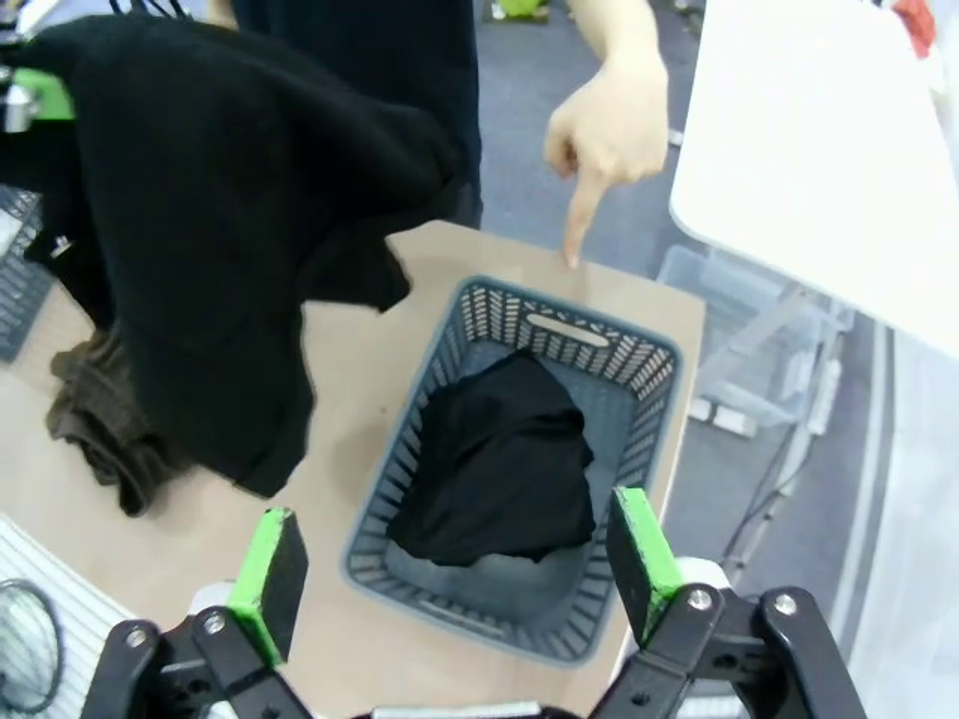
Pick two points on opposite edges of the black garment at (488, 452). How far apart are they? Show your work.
Actual size: about 16.3 cm
Edges: (487, 368), (491, 554)
Size in the image = sqrt((491 - 487)^2 + (554 - 368)^2) = 186 px
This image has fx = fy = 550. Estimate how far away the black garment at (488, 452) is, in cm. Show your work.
Depth = focal length * actual size / size in the image = 550 * 16.3 / 186 = 48.2 cm
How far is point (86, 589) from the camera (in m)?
0.651
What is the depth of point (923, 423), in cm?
125.1
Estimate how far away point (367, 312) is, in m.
0.636
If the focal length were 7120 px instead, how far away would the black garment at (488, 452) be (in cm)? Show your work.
Depth = focal length * actual size / size in the image = 7120 * 16.3 / 186 = 624.0 cm
